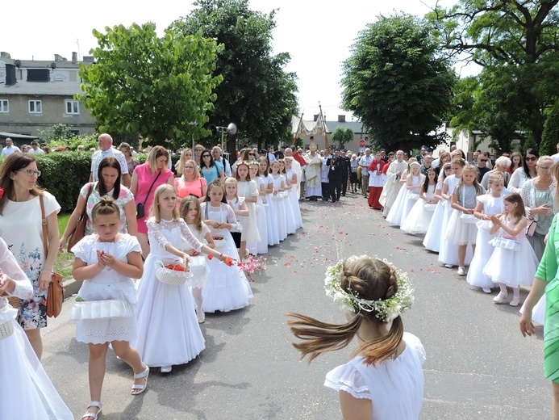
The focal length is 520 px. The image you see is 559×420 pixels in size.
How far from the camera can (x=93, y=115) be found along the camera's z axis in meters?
12.9

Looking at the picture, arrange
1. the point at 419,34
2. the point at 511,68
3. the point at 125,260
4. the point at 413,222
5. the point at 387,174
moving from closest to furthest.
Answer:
the point at 125,260 → the point at 413,222 → the point at 387,174 → the point at 511,68 → the point at 419,34

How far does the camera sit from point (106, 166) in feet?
18.8

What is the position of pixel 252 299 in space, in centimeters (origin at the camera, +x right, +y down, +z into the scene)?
(-39, 130, 751)

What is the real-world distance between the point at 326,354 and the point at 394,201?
12.0 metres

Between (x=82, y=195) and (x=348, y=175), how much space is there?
23.8m

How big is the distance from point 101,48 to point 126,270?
991cm

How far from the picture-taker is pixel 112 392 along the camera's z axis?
178 inches

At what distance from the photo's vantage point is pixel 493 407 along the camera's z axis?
433cm

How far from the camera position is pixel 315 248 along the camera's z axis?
462 inches

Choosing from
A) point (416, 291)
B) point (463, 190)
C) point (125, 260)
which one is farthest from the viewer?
point (463, 190)

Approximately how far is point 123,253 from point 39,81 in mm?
66457

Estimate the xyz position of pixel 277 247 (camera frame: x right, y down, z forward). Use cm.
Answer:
(-4, 87, 1199)

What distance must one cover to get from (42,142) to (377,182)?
108 ft

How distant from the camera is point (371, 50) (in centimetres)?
3306

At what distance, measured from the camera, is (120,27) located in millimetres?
12289

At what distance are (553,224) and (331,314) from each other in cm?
376

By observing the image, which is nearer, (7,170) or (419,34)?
(7,170)

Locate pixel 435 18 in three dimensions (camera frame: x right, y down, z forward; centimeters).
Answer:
(922, -1135, 3055)

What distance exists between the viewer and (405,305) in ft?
7.14

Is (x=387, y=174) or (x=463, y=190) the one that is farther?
(x=387, y=174)

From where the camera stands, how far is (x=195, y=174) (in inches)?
342

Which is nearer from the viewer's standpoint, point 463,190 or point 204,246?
point 204,246
